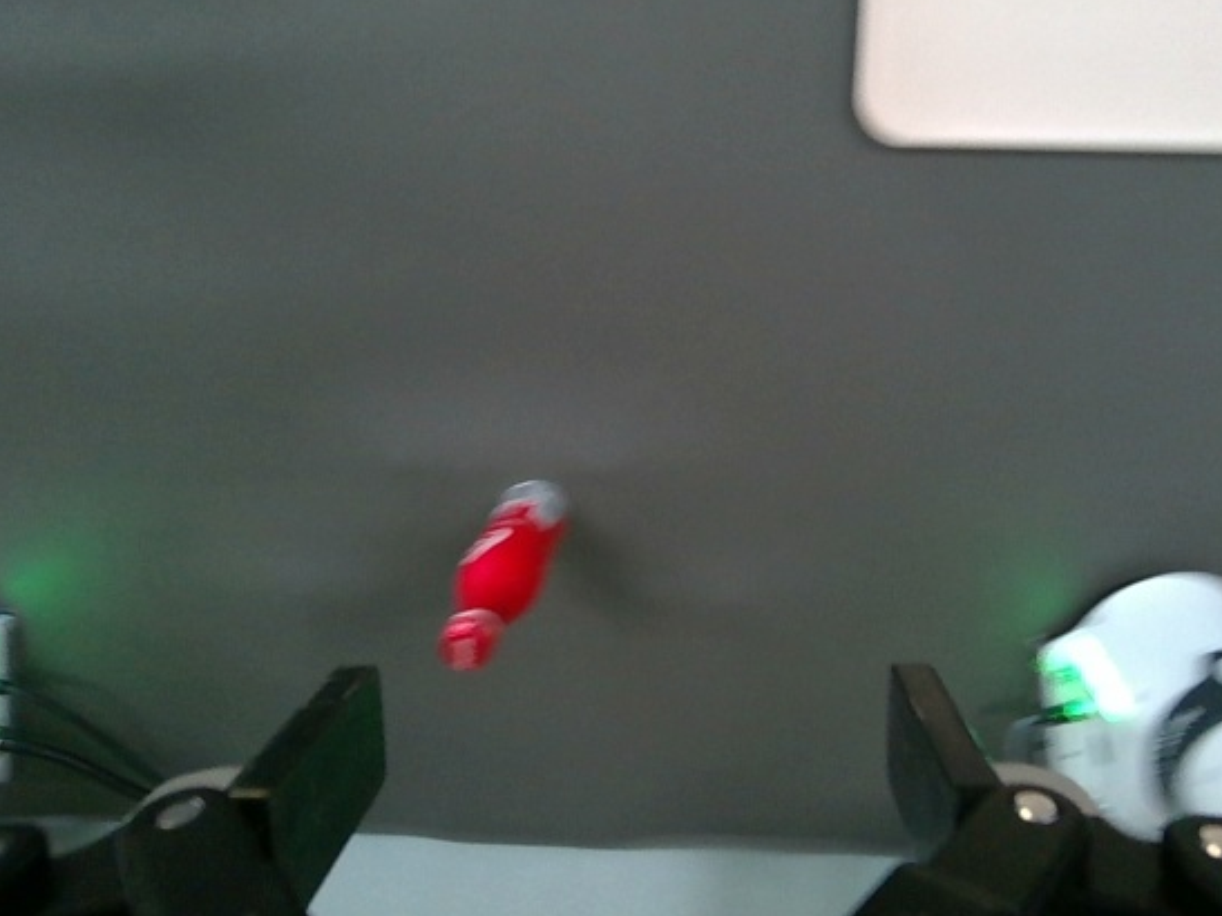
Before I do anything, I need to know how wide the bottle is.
That'd be about 5.3 cm.
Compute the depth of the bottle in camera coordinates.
Around 54.3 cm.
